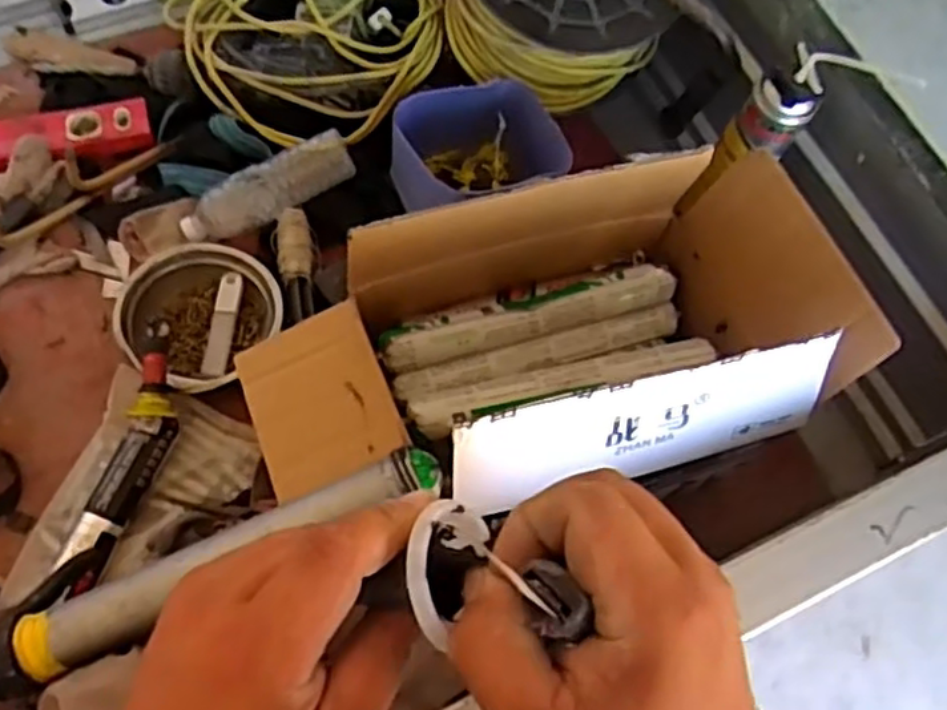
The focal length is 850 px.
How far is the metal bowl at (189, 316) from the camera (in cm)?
98.3
